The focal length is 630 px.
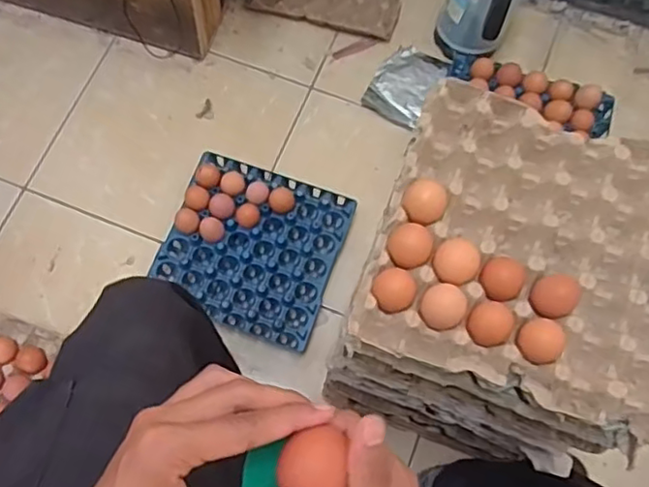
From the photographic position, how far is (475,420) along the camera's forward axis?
2.603 feet

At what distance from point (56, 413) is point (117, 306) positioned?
11.9 centimetres

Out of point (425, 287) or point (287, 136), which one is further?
point (287, 136)

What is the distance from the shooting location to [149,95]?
1206 mm

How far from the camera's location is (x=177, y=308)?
58.6 cm

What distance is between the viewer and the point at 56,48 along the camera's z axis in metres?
1.253

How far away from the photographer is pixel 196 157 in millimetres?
1166

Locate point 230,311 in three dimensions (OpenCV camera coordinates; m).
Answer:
(-0.160, 0.115, 1.044)

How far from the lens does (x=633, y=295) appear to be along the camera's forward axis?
0.620 m

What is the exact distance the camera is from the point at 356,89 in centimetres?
126.8

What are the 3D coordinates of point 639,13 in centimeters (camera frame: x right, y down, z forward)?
(61.8, -45.1, 133.3)

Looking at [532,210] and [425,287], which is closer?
[425,287]

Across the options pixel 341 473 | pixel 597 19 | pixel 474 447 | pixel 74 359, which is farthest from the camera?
pixel 597 19

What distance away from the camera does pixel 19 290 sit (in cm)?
105.2

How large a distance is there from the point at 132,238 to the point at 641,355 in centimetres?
82.0

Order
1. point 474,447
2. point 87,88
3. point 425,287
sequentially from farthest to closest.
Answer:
point 87,88, point 474,447, point 425,287

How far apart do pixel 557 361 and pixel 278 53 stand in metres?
0.901

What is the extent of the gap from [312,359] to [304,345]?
3.8 centimetres

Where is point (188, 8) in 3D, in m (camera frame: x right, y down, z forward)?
(-0.244, -0.415, 1.130)

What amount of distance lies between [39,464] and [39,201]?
30.81 inches

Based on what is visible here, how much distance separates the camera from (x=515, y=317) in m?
0.605

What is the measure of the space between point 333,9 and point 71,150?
23.22 inches

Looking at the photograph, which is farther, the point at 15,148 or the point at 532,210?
the point at 15,148
